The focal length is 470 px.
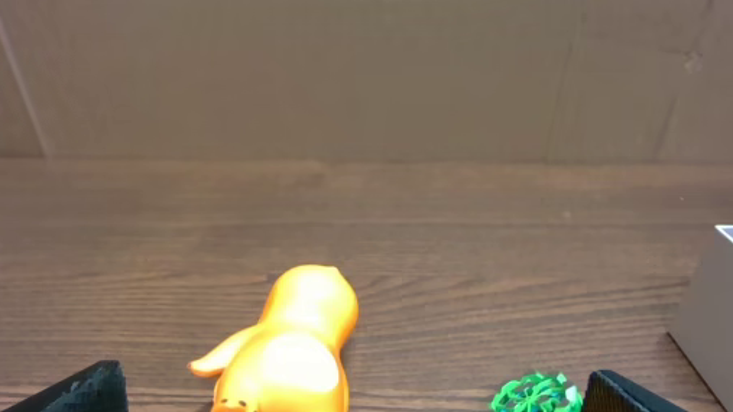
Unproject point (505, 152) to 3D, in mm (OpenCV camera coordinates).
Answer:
(179, -69, 612)

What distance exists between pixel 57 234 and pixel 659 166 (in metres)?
0.709

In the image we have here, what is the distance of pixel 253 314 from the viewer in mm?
357

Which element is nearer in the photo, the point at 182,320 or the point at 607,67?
the point at 182,320

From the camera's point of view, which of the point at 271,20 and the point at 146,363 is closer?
the point at 146,363

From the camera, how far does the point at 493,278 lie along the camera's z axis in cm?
40.2

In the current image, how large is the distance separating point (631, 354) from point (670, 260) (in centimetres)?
14.6

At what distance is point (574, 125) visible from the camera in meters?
0.595

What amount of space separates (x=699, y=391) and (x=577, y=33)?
1.312 ft

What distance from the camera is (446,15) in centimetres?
53.3

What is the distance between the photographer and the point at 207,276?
399mm

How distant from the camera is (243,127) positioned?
596 mm

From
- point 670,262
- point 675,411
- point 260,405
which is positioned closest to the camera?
point 675,411

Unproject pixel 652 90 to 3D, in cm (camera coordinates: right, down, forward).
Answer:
(34.7, -14.0, 57.5)

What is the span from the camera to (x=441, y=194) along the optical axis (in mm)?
538

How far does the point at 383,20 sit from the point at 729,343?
435 mm

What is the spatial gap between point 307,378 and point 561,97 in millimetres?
493

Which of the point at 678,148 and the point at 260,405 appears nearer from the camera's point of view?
the point at 260,405

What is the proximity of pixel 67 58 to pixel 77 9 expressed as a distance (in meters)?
0.062

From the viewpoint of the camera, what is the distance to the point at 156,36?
21.44 inches

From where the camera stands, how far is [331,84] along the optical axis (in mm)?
570

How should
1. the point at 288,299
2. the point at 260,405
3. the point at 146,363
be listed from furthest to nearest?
the point at 146,363 → the point at 288,299 → the point at 260,405

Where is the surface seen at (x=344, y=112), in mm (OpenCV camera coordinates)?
(-27, -116, 586)
